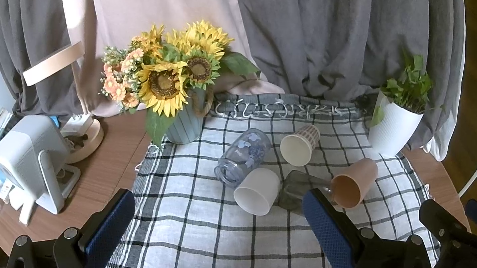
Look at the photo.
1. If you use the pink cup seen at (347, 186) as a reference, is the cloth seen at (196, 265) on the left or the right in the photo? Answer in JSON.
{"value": "left"}
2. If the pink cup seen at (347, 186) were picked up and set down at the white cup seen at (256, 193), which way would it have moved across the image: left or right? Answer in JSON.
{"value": "left"}
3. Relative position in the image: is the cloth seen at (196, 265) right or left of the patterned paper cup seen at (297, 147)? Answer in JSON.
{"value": "left"}
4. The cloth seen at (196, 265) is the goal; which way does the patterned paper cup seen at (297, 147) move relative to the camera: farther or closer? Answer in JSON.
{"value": "closer"}
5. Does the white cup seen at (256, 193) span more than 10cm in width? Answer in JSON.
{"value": false}
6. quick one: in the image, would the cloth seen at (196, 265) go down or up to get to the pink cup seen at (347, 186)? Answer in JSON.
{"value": "up"}
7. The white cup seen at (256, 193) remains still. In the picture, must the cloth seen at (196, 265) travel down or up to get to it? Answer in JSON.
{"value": "up"}
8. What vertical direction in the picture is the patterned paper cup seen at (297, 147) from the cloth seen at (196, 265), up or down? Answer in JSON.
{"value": "up"}
